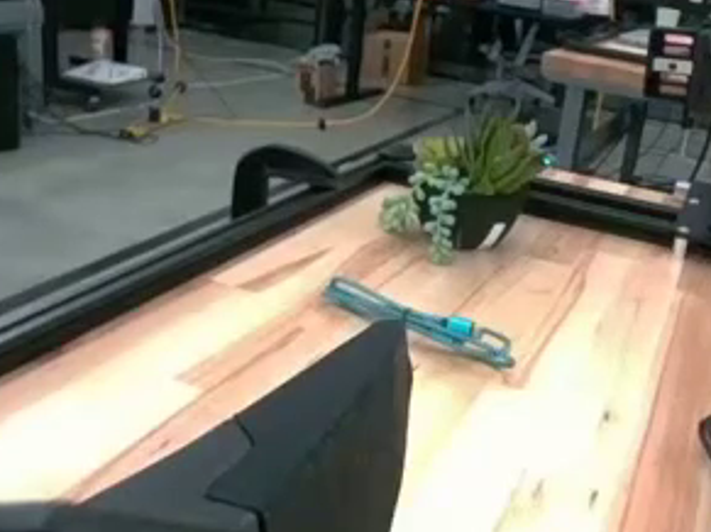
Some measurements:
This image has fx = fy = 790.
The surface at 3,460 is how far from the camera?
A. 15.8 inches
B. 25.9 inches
A
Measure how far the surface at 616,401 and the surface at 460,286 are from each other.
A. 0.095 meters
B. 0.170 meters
B
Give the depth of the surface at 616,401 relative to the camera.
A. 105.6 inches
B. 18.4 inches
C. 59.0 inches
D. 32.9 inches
B
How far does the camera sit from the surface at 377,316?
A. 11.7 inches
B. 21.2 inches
B
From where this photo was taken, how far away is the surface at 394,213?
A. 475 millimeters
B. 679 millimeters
B
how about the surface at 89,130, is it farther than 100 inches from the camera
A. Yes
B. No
A
